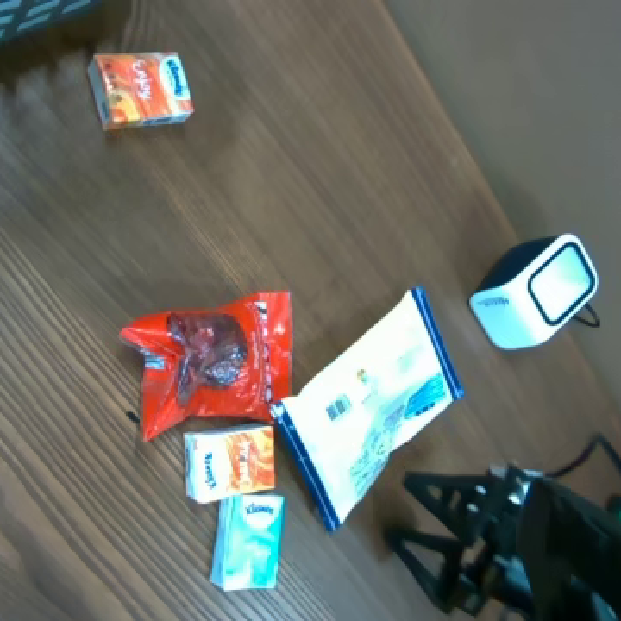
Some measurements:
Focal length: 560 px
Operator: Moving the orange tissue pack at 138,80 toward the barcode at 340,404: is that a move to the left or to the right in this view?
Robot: Right
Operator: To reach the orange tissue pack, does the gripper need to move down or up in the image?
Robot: Up
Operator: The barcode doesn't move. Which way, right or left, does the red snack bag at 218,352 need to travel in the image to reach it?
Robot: Right
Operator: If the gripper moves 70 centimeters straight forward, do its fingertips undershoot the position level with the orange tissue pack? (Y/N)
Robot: N
